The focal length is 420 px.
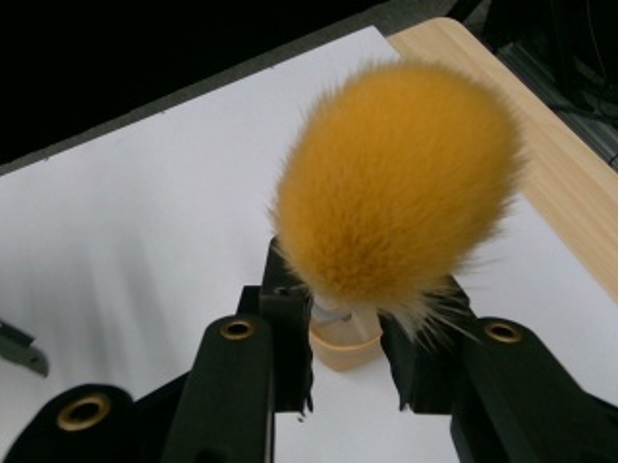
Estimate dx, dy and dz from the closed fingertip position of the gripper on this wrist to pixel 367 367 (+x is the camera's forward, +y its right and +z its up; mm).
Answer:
(186, 35, -90)

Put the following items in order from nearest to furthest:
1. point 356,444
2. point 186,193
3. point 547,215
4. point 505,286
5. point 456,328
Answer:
point 456,328 → point 356,444 → point 505,286 → point 547,215 → point 186,193

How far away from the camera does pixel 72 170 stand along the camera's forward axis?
0.410 metres

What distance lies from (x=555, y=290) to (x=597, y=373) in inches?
2.36

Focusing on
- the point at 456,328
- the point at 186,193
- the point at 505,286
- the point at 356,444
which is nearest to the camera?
the point at 456,328

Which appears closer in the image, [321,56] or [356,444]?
[356,444]

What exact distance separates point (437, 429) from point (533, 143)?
0.265 meters

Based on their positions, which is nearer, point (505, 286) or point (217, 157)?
point (505, 286)

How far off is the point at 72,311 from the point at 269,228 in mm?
177

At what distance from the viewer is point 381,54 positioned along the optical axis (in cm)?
44.1

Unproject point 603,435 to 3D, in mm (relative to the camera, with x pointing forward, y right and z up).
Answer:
(49, 34, -24)

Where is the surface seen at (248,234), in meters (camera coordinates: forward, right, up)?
(0.360, -0.052, -0.002)

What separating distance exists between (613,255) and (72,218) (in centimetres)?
46.1

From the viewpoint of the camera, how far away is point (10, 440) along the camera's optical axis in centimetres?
30.1

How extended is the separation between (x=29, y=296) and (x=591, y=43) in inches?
58.04

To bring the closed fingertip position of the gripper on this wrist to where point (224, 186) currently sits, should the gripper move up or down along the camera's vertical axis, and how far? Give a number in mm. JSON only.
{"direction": "up", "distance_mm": 48}

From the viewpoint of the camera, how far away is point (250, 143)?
1.329 ft

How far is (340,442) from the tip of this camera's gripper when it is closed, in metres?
0.214

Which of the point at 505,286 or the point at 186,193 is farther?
the point at 186,193

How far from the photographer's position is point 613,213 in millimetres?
347

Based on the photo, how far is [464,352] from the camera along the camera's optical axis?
70 millimetres

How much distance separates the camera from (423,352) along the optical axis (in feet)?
0.242

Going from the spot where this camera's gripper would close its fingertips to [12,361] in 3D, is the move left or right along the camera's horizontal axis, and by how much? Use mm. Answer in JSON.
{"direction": "left", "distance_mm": 171}

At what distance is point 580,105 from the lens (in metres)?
1.276

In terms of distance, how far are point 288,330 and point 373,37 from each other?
44.6 centimetres

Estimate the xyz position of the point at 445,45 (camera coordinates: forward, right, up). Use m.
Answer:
(0.451, 0.146, 0.201)

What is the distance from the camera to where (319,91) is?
0.426 meters
